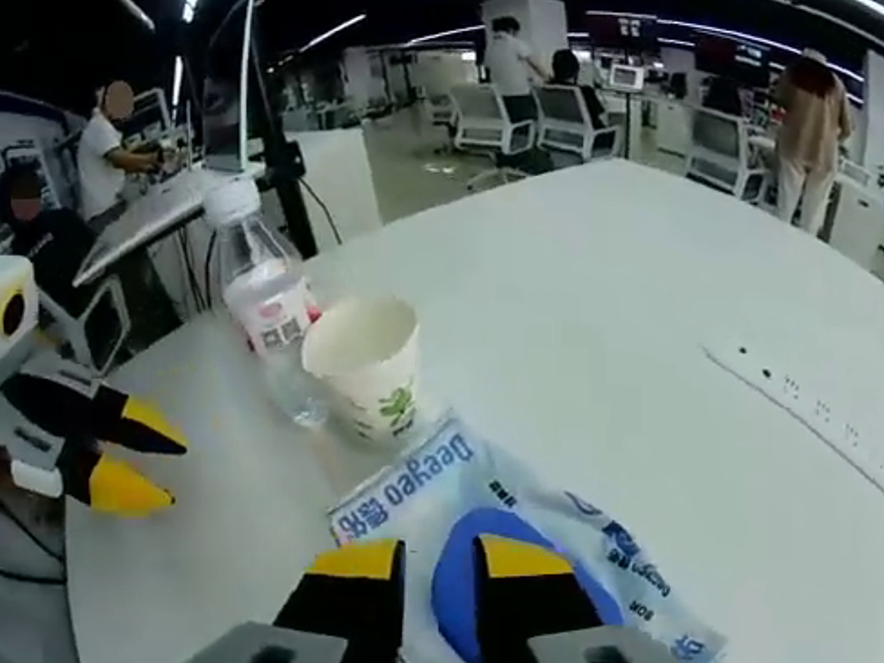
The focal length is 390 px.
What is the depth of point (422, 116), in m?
4.26
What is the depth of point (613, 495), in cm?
20.0
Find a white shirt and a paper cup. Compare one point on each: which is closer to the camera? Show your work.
White shirt: pixel (508, 53), depth ≈ 239.8 cm
Paper cup: pixel (359, 350), depth ≈ 24.1 cm
Comparison: 24.1 < 239.8
Closer: paper cup
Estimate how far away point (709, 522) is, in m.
0.17
